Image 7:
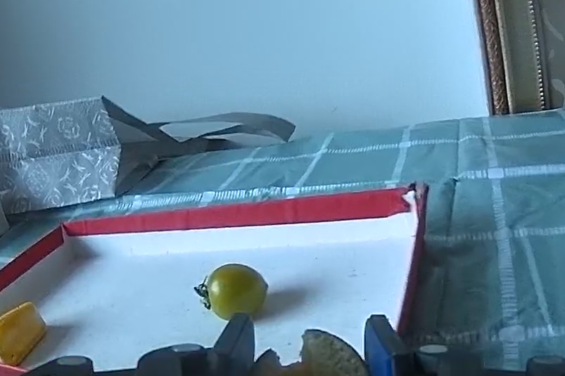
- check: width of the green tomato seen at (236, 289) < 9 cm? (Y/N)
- Y
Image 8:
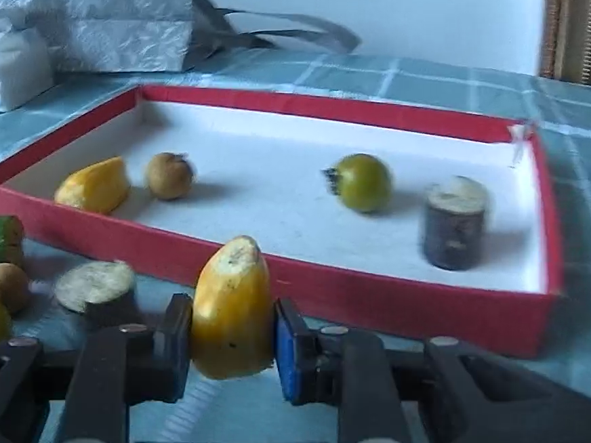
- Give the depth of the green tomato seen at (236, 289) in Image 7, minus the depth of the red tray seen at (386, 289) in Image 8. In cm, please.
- 10.5 cm
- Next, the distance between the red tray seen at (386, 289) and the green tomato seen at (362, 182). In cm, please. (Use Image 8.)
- 9.7 cm
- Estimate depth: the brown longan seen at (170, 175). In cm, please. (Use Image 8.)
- 30.0 cm
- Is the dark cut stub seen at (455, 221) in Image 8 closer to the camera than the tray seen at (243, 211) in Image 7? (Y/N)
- Y
